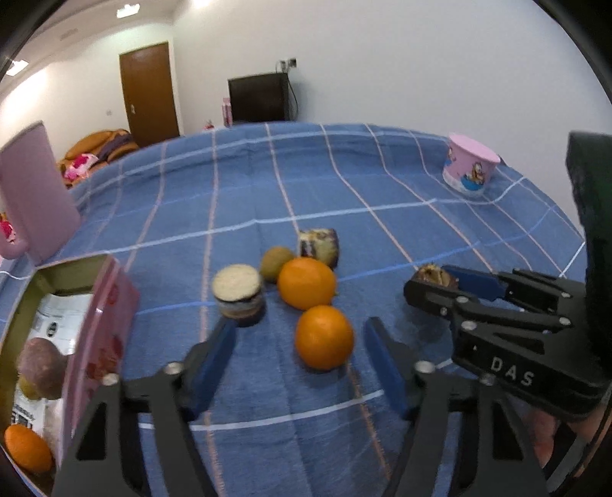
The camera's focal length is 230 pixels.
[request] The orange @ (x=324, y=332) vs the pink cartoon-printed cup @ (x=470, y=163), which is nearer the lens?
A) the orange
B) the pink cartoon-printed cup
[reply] A
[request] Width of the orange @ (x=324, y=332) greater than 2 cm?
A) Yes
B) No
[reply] A
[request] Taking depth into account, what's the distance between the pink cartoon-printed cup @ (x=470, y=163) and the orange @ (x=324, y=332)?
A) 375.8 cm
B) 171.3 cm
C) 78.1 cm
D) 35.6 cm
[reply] D
